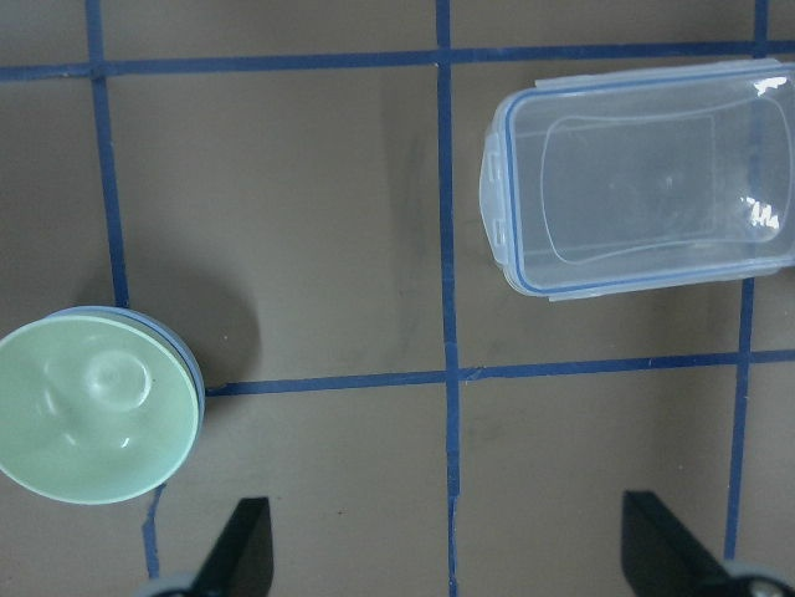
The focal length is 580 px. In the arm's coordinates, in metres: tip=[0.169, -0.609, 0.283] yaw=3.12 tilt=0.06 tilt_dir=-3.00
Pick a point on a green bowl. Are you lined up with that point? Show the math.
Green bowl: pixel (103, 398)
Spot straight below the gripper: (394, 335)
Error right in the image ≈ -0.217 m
Error up in the image ≈ -0.038 m
Image right, in the arm's axes = (cos(yaw), sin(yaw)) = (cos(3.12), sin(3.12)) = (-1.000, 0.022)
Image up, in the arm's axes = (-sin(yaw), cos(yaw)) = (-0.022, -1.000)
Move = error right × image right + error up × image up = -0.217 × (-1.000, 0.022) + (-0.038) × (-0.022, -1.000) = (0.218, 0.033) m
Goal = tip + move = (0.169, -0.609) + (0.218, 0.033) = (0.387, -0.576) m
Length of the move = √(0.218² + 0.033²) = 0.220 m
Lined up (within 0.02 m)? 0.220 ≥ 0.02, so no
